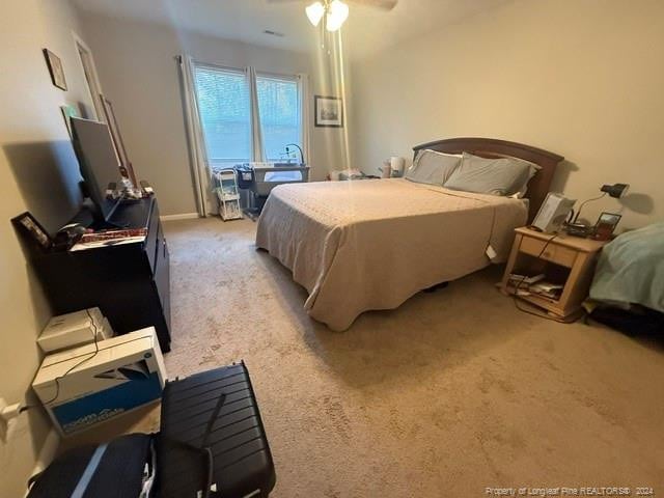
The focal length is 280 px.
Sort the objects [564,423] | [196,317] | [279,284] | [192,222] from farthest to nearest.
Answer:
1. [192,222]
2. [279,284]
3. [196,317]
4. [564,423]

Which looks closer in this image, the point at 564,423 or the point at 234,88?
the point at 564,423

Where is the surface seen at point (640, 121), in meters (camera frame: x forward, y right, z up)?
(1.87, 2.07, 0.85)

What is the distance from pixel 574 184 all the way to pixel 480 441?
2.20m

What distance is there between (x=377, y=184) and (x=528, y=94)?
1503 mm

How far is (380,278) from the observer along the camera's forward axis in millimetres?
1744

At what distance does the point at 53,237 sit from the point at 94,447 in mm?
1055

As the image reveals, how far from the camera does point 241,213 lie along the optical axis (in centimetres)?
409

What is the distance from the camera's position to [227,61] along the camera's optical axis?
3756mm

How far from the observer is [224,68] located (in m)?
3.77

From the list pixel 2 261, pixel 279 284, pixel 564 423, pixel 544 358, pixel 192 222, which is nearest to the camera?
pixel 2 261

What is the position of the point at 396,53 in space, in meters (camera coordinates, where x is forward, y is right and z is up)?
(3.64, 0.85, 2.56)

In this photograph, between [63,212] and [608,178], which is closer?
[63,212]

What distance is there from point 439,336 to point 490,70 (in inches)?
103

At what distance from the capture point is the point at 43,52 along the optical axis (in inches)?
71.4

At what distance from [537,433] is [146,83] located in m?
4.78

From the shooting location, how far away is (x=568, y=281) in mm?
1817

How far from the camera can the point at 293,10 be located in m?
2.84

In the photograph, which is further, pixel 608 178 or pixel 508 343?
pixel 608 178

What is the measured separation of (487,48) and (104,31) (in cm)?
408

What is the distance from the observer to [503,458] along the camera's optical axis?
3.51ft

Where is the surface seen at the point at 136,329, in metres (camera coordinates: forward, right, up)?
(1.45, -1.02, -0.42)

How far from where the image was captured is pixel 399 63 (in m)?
3.63
